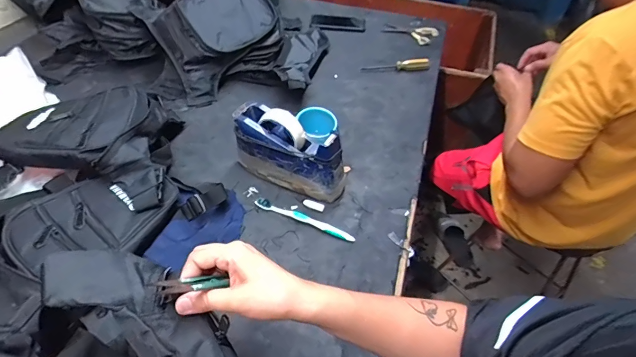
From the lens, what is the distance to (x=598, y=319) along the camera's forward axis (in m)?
0.237

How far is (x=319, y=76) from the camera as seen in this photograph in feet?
2.972

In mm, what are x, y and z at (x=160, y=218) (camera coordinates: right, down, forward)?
(-242, 61, 564)

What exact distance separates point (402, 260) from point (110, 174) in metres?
0.474

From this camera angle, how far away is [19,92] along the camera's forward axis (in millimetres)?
765

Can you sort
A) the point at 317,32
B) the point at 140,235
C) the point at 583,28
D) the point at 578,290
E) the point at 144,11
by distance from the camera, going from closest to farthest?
the point at 140,235
the point at 583,28
the point at 144,11
the point at 317,32
the point at 578,290

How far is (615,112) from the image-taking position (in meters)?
0.585

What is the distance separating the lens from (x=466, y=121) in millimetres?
1171

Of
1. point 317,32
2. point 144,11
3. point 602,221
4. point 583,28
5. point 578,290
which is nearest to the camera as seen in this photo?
point 583,28

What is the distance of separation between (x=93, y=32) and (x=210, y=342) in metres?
0.828

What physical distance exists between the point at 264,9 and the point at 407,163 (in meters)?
0.514

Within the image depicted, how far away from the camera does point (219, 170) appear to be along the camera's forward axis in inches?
27.14

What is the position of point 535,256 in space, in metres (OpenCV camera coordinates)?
(0.760, 0.274, 1.279)

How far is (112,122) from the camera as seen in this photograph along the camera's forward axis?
0.607 m

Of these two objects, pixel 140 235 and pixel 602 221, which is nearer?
pixel 140 235

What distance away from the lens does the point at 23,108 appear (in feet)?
2.408

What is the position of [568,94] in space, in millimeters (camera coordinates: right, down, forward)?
(420, -141, 613)

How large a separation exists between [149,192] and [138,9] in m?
0.531

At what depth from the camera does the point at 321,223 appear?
23.56 inches

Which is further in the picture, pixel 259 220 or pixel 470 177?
pixel 470 177

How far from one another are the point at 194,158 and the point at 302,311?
0.469 meters

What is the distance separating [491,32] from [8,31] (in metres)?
1.731

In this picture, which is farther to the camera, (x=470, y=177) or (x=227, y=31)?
(x=470, y=177)
